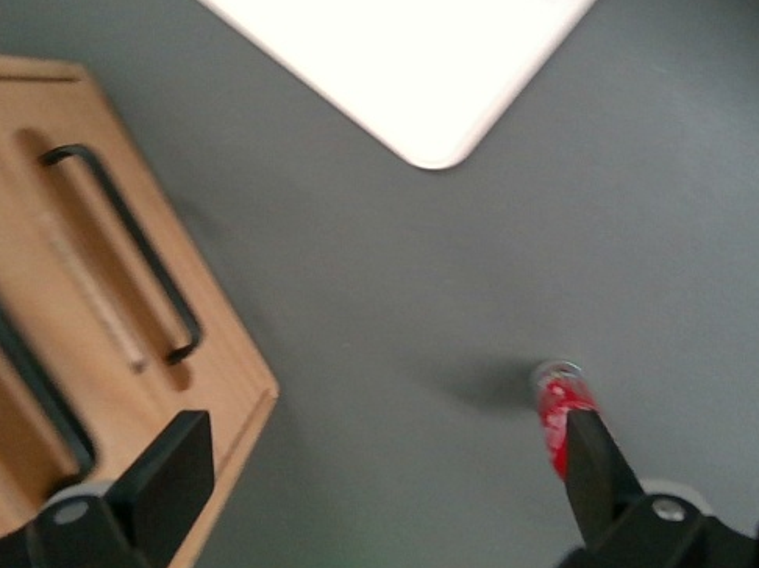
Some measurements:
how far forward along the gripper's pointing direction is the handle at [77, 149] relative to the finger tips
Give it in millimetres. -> 254 mm.
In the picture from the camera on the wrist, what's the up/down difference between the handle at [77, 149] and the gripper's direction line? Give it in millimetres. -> 66 mm up.
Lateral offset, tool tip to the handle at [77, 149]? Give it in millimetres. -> 220 mm to the left.
